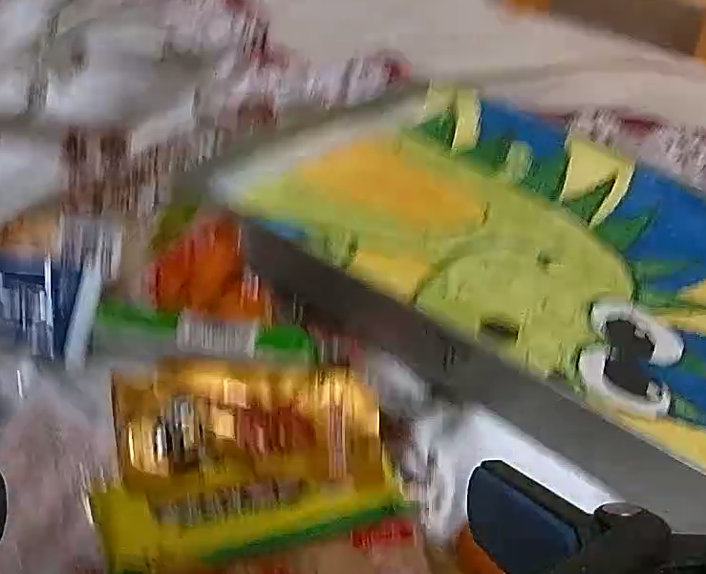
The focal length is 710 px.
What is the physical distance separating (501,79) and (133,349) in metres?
0.382

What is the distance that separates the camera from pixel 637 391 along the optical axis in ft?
1.018

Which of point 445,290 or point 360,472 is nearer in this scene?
point 360,472

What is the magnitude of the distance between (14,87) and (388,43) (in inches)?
11.98

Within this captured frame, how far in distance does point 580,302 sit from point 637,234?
3.79 inches

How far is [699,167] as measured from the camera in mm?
477

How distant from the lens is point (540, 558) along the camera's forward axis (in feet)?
0.341

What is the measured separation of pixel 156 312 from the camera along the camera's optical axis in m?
0.299

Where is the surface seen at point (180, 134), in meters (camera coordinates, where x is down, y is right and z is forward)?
(-0.103, -0.114, 0.461)

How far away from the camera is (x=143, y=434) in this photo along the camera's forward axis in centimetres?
24.2

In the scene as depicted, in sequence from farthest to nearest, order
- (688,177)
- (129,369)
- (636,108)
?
(636,108), (688,177), (129,369)

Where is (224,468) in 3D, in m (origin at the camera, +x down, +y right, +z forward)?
(0.061, -0.043, 0.234)

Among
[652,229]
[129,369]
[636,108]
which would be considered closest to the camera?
[129,369]

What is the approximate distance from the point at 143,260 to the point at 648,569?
0.929 ft

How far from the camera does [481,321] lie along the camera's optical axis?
0.342 metres

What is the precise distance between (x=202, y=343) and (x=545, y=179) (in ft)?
0.937

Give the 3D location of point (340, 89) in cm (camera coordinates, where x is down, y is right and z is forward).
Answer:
(-14.5, -0.7, 51.6)

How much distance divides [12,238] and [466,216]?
0.843ft

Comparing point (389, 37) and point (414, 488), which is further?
point (389, 37)

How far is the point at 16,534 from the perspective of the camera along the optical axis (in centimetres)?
22.4

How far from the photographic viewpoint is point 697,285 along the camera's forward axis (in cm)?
39.4

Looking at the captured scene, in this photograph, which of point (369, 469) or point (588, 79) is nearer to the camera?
point (369, 469)

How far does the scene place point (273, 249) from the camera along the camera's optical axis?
1.069ft
